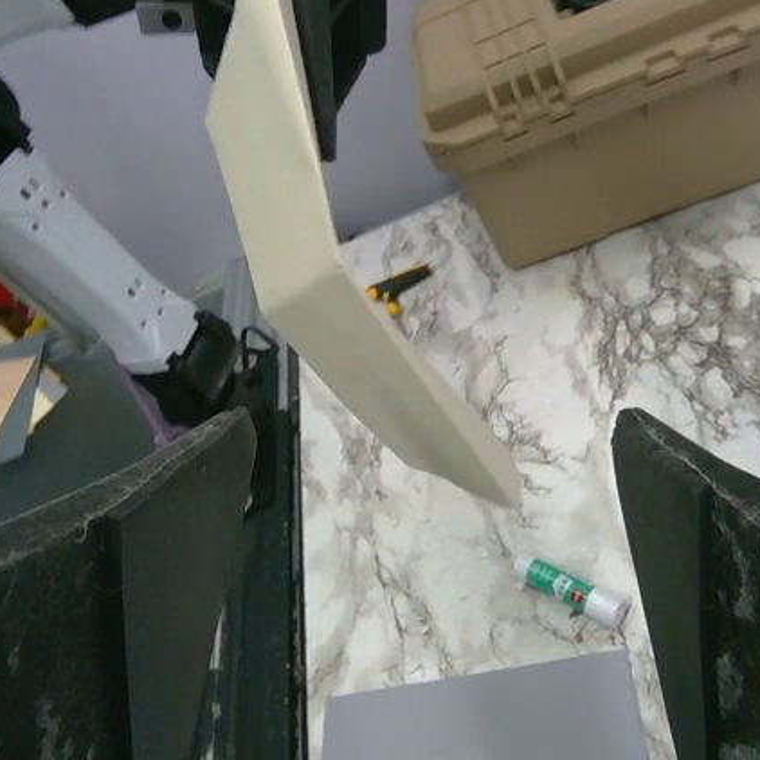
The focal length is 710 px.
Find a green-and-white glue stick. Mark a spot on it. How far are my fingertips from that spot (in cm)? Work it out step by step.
Where the fingertips would meet: pixel (429, 425), depth ≈ 14.9 cm
Green-and-white glue stick: pixel (602, 606), depth ≈ 46.6 cm
Ahead = object depth − fingertip depth = 46.6 − 14.9 = 31.7 cm
Right of the fingertips ≈ 10.2 cm
Down from the fingertips ≈ 16.2 cm
Total distance = √(ahead² + right² + down²) = √(31.7² + 10.2² + 16.2²) = 37.0 cm
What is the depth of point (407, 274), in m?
0.776
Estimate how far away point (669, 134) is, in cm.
61.0
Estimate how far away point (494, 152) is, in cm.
58.2
